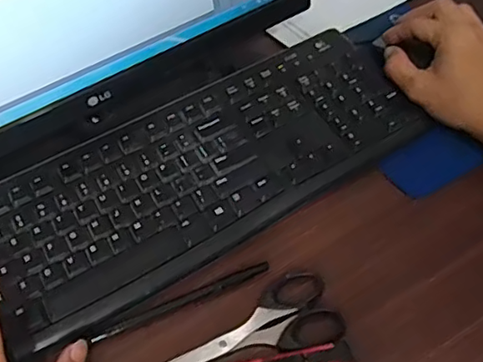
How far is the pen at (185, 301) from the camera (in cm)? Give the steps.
Opposite edges: (88, 338), (268, 267)
True size across the line of sight ≈ 14.7 cm
Apparent size = √((268 − 88)² + (338 − 267)²) = 193 px
Focal length ≈ 570 px
Depth = focal length × true size / apparent size = 570 × 14.7 / 193 = 43.4 cm
